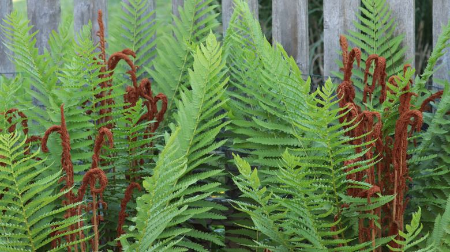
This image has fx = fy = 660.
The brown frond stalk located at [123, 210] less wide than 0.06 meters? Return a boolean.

True

